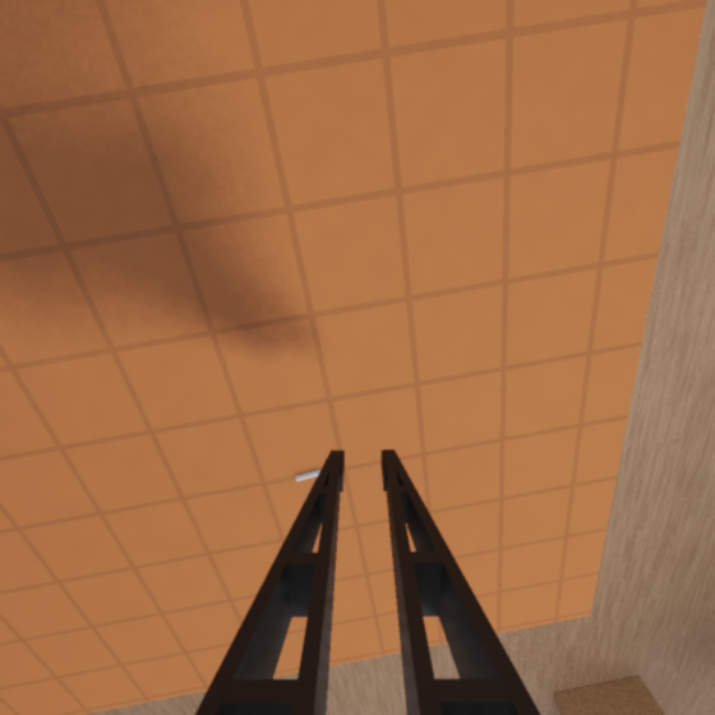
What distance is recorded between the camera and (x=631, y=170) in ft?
0.487

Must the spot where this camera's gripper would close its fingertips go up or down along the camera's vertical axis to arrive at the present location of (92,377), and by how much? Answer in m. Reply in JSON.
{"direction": "up", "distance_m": 0.025}

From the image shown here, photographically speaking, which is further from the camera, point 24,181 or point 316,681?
point 24,181

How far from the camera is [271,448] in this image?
18.7 cm

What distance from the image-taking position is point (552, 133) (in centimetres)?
14.0

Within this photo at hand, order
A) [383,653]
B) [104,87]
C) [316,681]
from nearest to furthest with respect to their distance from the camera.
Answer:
[316,681]
[104,87]
[383,653]

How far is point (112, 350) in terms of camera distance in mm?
159

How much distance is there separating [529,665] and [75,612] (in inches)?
93.08

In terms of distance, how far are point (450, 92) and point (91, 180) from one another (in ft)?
0.438

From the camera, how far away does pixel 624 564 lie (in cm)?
157.1

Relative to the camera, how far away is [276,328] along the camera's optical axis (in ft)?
0.530

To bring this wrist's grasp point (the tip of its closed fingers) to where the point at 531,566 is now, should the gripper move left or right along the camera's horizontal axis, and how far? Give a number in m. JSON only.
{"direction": "right", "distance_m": 0.115}

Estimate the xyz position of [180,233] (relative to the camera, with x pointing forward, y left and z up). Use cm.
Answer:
(14.2, 6.9, 4.8)

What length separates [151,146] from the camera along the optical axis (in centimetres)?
13.0

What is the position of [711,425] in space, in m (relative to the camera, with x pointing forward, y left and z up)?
(1.293, -1.252, -0.241)

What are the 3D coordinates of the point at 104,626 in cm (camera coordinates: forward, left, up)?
(23.0, 15.9, -16.9)

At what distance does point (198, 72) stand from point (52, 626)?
1.022ft

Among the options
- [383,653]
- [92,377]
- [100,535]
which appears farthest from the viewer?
[383,653]

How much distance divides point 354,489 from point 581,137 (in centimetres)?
19.2

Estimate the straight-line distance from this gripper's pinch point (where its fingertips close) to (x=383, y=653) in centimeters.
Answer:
23.6

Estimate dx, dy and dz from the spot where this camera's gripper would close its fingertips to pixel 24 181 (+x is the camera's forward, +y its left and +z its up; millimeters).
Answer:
(7, 121, 97)

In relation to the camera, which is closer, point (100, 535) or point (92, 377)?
point (92, 377)

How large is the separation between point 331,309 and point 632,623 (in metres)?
2.463

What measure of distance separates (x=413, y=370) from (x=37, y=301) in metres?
0.161

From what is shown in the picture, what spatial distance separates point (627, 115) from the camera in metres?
0.140

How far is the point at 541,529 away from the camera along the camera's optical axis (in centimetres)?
23.1
